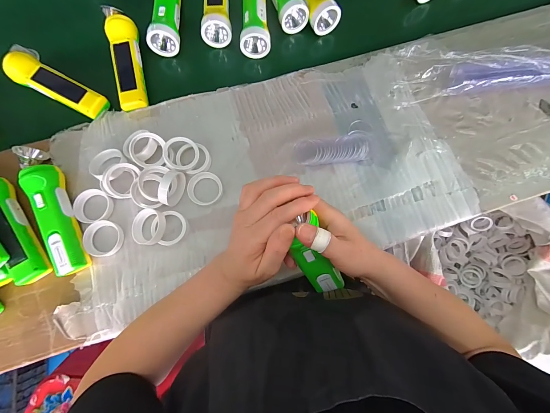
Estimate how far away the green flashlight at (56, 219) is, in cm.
39.8
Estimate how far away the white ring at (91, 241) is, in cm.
40.4
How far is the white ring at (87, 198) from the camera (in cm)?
41.4
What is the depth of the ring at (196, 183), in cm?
42.9
